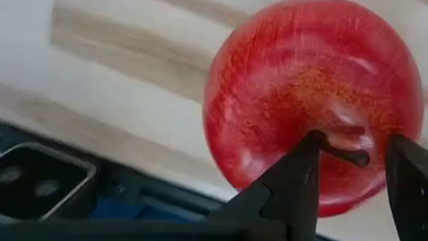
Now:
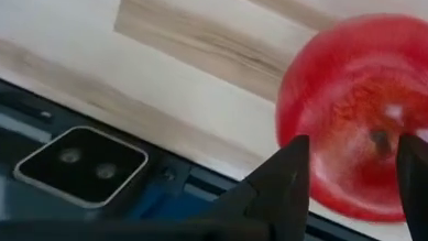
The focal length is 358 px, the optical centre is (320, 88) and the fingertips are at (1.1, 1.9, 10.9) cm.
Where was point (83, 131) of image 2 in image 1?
[23, 149]
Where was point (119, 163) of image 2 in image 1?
[61, 179]
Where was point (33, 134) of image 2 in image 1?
out of view
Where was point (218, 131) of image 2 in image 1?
[165, 141]
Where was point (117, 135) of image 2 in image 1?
[65, 151]
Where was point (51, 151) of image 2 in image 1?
out of view
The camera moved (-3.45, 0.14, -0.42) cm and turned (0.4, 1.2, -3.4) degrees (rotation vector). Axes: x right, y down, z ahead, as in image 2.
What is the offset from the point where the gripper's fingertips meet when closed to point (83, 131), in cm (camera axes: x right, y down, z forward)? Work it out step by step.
Match in image 1: (23, 149)
Lens distortion: small
With the camera's turn undone = (23, 149) rotated by (-0.4, -1.2, 3.4) degrees = (7, 134)
Disparity in x = 7 - 83 = -76 px
Pixels from centre = 7 - 320 = -313 px
Depth = (focal length * move right - pixels from centre * move ahead) / disparity = (358 * (-3.45) - (-313) * (-0.42)) / (-76) = (-1235.1 - 131.46) / (-76) = -1366.56 / (-76) = 18.0 cm
Right of the camera ~ -12.1 cm
Down from the camera ~ 2.2 cm
From the fingertips = (right, down, depth) - fingertips = (-12.1, 2.2, 18.0) - (1.1, 1.9, 10.9) = (-13.2, 0.3, 7.1) cm
Would closing now pinch that exact spot? no
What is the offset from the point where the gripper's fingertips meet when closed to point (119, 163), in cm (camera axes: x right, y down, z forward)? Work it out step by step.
Match in image 1: (61, 179)
Lens distortion: small
With the camera's turn undone = (61, 179) rotated by (-0.4, -1.2, 3.4) degrees = (44, 167)
Disparity in x = 44 - 119 = -75 px
Pixels from centre = 44 - 320 = -276 px
Depth = (focal length * move right - pixels from centre * move ahead) / disparity = (358 * (-3.45) - (-276) * (-0.42)) / (-75) = (-1235.1 - 115.92) / (-75) = -1351.02 / (-75) = 18.0 cm
Right of the camera = (x - centre x) * depth / focal length = (119 - 320) * 18.0 / 358 = -10.1 cm
Down from the camera = (y - centre y) * depth / focal length = (163 - 88) * 18.0 / 358 = 3.8 cm
From the fingertips = (right, down, depth) - fingertips = (-10.1, 3.8, 18.0) - (1.1, 1.9, 10.9) = (-11.2, 1.9, 7.1) cm
Would closing now pinch that exact spot? no
